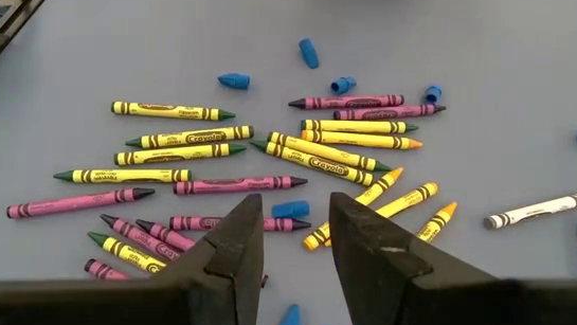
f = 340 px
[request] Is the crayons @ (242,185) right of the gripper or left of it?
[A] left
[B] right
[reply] A
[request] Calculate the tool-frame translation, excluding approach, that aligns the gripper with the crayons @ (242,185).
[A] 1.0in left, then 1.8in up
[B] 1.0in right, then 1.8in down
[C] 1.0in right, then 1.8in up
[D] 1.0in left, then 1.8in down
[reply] D
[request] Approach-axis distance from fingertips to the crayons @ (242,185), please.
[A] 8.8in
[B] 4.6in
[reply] B
